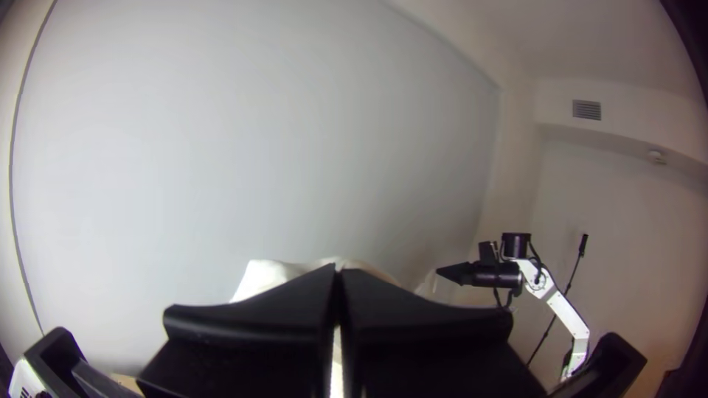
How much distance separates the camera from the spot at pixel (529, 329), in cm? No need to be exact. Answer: That's 110 centimeters.
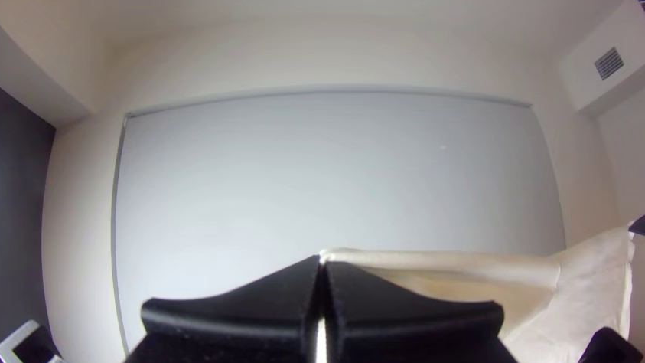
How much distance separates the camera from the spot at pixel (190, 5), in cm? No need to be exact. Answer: That's 78 centimeters.
